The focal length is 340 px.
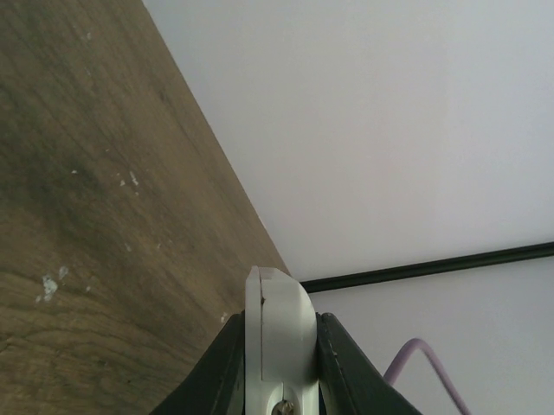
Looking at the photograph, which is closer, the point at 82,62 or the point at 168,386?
the point at 82,62

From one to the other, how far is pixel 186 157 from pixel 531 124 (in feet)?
2.09

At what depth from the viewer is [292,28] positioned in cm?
49.4

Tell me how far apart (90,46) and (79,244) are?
0.616 ft

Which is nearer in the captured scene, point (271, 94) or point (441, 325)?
point (271, 94)

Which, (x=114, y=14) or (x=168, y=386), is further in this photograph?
(x=114, y=14)

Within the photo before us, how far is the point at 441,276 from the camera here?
979 mm

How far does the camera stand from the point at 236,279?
0.55m

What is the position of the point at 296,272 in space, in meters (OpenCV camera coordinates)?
(0.047, 0.185, 1.007)

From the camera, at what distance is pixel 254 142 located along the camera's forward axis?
64.5cm

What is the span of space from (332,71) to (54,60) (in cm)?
39.9

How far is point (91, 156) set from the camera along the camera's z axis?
0.28 meters

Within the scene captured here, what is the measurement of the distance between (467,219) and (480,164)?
0.19 meters

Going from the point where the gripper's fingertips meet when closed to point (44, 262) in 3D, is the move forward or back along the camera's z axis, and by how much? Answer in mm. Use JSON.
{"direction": "forward", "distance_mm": 124}

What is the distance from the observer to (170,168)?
410 mm

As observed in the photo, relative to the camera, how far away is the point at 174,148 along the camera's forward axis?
43.1 centimetres

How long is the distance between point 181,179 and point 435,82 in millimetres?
445

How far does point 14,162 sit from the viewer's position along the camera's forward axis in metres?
0.21

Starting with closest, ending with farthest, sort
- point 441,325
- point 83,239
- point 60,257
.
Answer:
point 60,257 → point 83,239 → point 441,325

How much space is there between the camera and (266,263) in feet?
2.40

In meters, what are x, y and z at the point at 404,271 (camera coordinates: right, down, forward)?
(0.365, 0.181, 0.995)

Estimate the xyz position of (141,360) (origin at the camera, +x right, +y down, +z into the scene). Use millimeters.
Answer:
(-120, 129, 289)

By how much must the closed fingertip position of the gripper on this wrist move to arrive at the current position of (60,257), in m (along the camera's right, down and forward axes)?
(-0.153, -0.002, 0.136)

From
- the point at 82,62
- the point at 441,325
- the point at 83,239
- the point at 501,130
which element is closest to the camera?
the point at 83,239

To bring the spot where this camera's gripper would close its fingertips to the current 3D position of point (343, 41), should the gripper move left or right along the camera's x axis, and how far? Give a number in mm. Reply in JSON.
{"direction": "right", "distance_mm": 94}

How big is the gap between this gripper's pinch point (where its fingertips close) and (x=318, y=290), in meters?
0.97

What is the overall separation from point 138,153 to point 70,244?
13.7 cm
